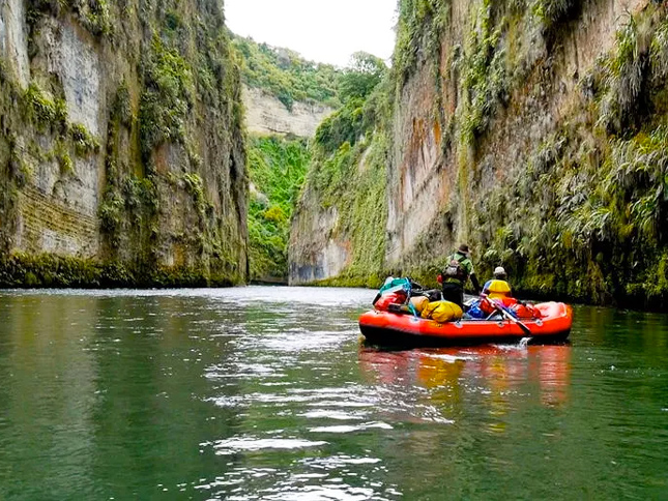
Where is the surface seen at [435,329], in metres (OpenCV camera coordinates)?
(1.25, 0.97, 8.29)

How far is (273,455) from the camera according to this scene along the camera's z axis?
365 cm

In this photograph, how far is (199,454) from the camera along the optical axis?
3.65 metres

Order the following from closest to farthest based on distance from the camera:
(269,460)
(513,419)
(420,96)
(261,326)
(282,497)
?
(282,497), (269,460), (513,419), (261,326), (420,96)

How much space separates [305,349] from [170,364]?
1.88 m

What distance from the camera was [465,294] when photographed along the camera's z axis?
73.5 ft

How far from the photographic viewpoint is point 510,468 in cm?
336

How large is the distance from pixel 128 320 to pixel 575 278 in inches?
398

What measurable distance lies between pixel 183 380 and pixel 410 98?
36.4 m

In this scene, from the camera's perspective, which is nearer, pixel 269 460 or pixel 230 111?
pixel 269 460

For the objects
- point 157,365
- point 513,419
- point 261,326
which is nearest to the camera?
point 513,419

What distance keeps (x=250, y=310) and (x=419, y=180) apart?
23163 millimetres

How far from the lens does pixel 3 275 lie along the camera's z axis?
69.1ft

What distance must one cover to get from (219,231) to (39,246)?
21629mm

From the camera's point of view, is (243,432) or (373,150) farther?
(373,150)

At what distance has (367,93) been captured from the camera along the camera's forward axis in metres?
69.6

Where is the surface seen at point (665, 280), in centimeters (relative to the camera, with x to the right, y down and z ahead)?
(573, 51, 1155)

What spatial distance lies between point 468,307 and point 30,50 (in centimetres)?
2120

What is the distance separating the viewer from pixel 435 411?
4653mm

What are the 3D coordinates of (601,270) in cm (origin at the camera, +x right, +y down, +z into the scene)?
(574, 43, 1438)

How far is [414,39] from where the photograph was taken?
1535 inches

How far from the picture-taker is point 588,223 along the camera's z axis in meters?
13.5

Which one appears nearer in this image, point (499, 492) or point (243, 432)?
point (499, 492)
